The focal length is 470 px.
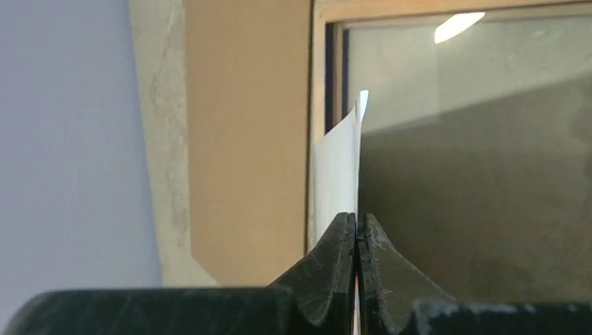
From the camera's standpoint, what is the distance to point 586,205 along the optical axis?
22.3cm

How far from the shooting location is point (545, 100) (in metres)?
0.234

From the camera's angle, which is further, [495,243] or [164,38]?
[164,38]

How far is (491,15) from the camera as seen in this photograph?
0.255 m

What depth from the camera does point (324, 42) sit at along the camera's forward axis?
1.194 ft

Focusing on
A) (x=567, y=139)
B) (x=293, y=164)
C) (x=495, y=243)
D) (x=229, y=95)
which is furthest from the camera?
(x=229, y=95)

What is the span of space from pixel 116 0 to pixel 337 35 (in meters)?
0.671

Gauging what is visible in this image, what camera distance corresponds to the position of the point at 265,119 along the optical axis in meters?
0.493

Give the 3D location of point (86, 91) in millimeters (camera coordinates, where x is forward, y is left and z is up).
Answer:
(868, 362, 135)

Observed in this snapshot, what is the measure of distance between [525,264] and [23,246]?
2.613 feet

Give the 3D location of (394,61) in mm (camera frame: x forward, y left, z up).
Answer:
(328, -71, 76)

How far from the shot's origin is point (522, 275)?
0.261m

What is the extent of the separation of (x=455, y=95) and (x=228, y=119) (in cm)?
33.7

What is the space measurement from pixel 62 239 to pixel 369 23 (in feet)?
2.312

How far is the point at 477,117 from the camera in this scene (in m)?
0.273

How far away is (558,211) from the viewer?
0.777 feet

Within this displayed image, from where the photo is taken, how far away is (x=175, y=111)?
735mm

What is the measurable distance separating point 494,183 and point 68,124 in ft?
2.544

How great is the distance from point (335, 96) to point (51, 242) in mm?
653

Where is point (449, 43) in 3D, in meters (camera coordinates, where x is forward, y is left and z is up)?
(0.284, -0.097, 0.079)

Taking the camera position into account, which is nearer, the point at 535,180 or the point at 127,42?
the point at 535,180

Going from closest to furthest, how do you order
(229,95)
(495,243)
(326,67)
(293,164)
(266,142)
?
(495,243) → (326,67) → (293,164) → (266,142) → (229,95)
